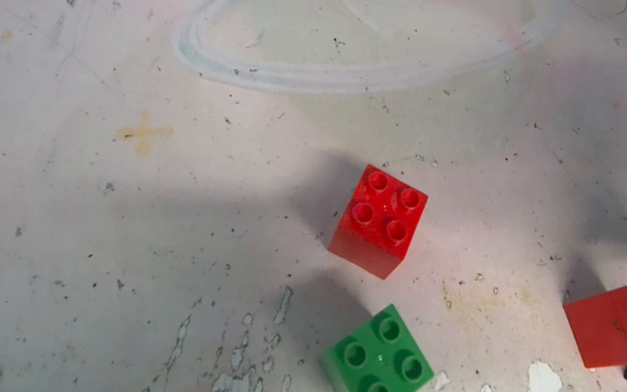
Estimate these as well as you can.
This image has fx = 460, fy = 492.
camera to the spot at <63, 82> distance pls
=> 25.7 centimeters
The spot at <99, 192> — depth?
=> 23.9 centimeters
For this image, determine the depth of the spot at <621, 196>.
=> 25.8 centimeters
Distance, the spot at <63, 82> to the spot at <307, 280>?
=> 15.3 centimeters
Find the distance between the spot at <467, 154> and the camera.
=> 26.0 centimeters
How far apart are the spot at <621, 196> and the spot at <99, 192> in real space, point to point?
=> 29.0 centimeters
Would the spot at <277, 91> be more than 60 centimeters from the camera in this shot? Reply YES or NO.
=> NO
